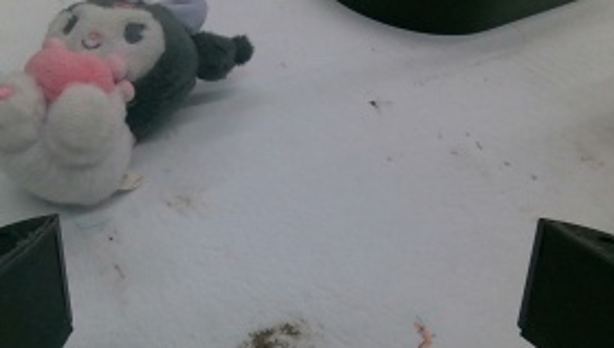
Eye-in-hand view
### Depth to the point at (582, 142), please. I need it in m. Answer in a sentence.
In camera coordinates, the point at (582, 142) has a depth of 0.289 meters.

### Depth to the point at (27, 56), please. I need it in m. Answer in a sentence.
In camera coordinates, the point at (27, 56) has a depth of 0.250 meters.

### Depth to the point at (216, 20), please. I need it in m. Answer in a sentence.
In camera coordinates, the point at (216, 20) has a depth of 0.309 meters.

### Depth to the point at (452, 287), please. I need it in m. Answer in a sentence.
In camera coordinates, the point at (452, 287) has a depth of 0.198 meters.

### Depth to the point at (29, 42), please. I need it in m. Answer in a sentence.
In camera coordinates, the point at (29, 42) has a depth of 0.258 meters.

